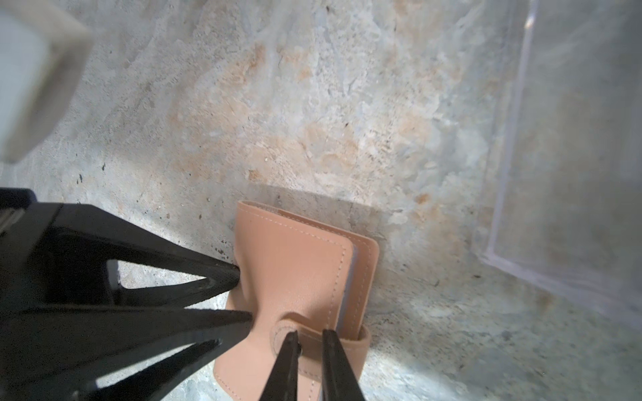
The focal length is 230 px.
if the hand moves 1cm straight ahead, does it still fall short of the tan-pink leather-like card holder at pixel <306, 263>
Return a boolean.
true
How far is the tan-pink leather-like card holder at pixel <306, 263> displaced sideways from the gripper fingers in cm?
left: 0.3cm
